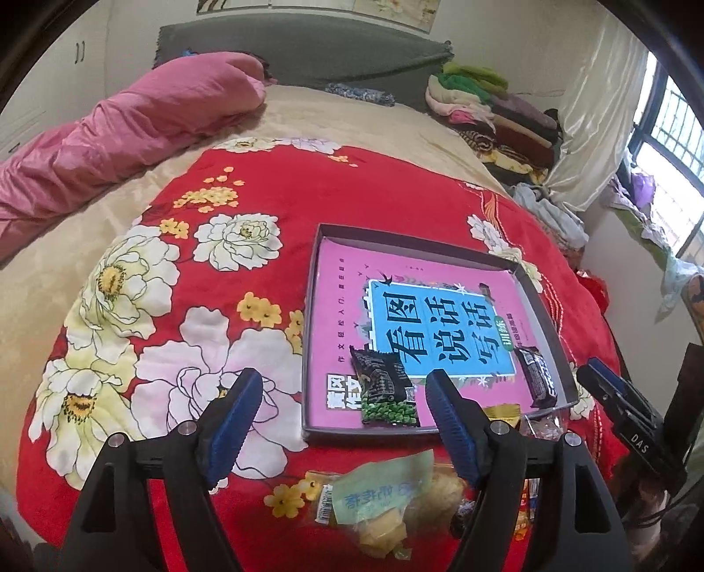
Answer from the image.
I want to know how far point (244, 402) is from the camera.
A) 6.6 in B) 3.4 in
B)

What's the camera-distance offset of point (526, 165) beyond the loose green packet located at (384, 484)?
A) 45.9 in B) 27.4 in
A)

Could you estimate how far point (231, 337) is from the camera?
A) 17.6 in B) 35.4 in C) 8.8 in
C)

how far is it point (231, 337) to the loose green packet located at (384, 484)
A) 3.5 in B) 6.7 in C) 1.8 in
B)

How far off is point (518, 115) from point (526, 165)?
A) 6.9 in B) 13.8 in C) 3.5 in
B)

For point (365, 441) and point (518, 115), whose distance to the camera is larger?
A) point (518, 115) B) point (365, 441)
A)

